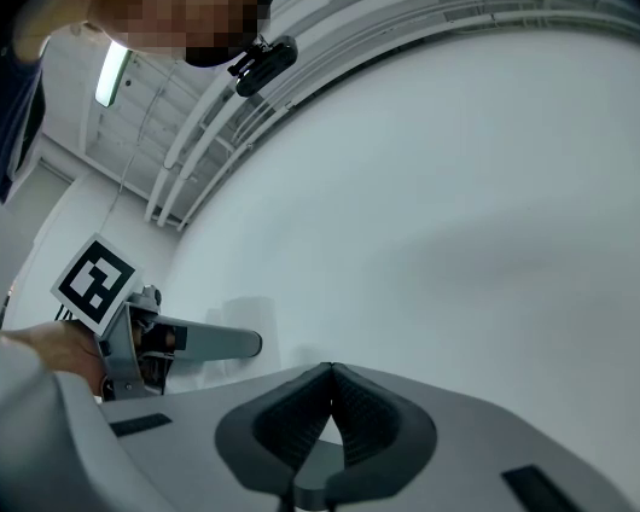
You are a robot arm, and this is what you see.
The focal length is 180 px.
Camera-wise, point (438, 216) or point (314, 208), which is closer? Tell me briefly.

For point (438, 216) versus point (314, 208), closer to the camera is point (438, 216).

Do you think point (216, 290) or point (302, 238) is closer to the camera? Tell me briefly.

Between point (216, 290) and point (302, 238), the one more in the foreground is point (302, 238).

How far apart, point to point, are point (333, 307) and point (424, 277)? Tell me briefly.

Going straight from point (333, 307) to point (424, 277) covers 120 mm.

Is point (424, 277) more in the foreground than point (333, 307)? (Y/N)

Y

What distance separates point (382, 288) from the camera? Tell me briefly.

The distance from the camera to point (382, 288) is 204 mm.

